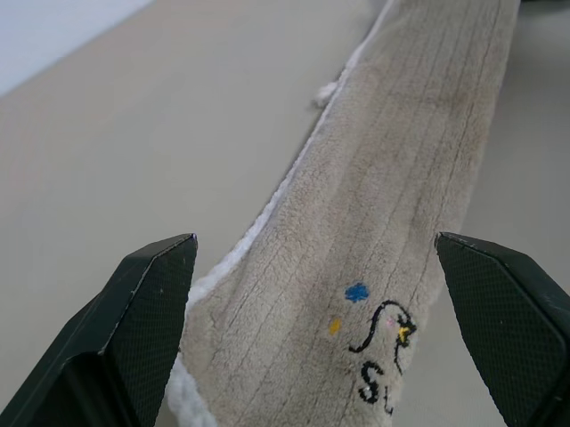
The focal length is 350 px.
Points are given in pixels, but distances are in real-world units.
**Say how far pixel (448, 213) is from pixel (424, 127).**
2.7 in

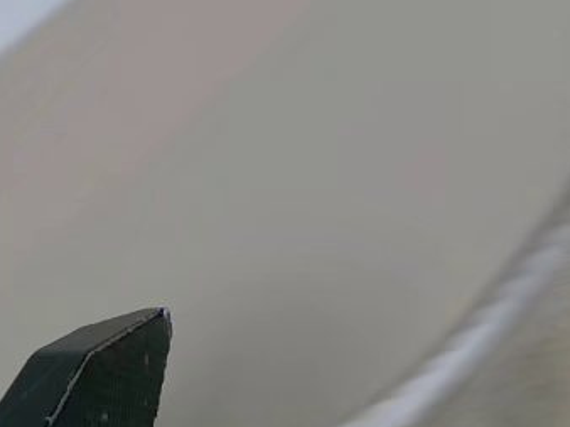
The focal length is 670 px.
**Say how far pixel (508, 314) is from pixel (71, 345).**
4.7 in

